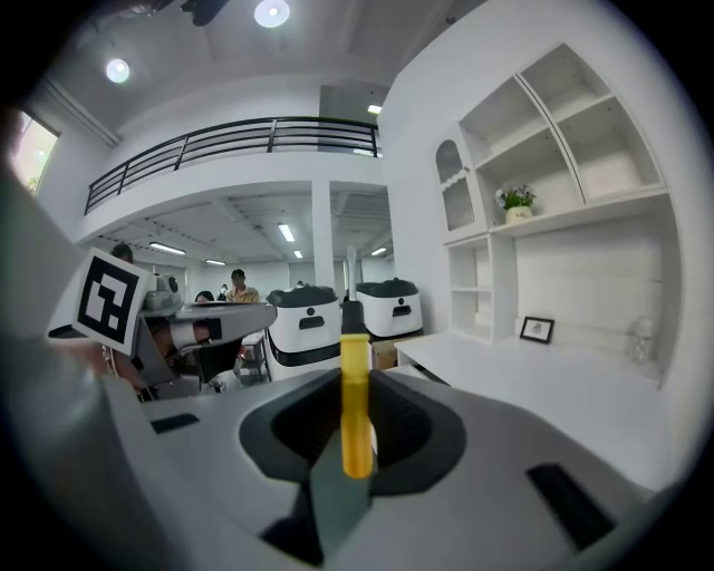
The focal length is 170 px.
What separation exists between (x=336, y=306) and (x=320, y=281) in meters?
0.709

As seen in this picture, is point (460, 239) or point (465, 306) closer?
point (460, 239)

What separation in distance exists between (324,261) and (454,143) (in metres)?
1.550

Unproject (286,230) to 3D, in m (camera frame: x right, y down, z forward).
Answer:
(-1.478, -1.150, 3.142)

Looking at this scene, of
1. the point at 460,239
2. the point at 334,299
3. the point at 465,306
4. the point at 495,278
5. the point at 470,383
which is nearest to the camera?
the point at 470,383

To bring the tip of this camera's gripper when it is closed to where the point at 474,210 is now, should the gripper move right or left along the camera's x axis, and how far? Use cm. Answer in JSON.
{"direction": "right", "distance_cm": 54.1}

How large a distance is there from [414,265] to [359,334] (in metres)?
1.639

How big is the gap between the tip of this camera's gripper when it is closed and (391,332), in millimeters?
1161

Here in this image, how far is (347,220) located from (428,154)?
3.012m

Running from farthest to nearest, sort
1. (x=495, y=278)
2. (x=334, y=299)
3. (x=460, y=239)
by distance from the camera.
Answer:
(x=334, y=299), (x=460, y=239), (x=495, y=278)

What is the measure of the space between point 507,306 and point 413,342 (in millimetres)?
497

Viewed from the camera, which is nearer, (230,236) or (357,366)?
(357,366)

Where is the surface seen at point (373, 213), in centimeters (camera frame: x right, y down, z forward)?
(29.8, -160.1, 347.0)

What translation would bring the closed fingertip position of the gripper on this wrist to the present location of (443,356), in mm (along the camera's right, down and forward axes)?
(353, 232, 517)

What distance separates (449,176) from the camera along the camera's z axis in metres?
0.762

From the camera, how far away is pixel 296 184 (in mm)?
1826

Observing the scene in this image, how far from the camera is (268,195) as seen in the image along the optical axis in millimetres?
2318

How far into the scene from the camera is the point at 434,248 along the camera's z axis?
4.304ft

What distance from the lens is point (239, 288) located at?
2.236m

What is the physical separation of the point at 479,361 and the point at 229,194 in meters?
2.854

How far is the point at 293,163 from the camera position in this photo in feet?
5.647

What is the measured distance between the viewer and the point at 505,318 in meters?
0.651

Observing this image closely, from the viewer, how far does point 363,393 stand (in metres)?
0.099

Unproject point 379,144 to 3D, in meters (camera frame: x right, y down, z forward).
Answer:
(0.323, -2.266, 2.186)

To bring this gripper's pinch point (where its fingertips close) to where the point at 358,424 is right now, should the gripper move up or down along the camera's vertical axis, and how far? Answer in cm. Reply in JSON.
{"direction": "down", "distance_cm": 4.0}

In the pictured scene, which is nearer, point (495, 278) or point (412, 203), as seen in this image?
point (495, 278)

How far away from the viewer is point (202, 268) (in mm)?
4388
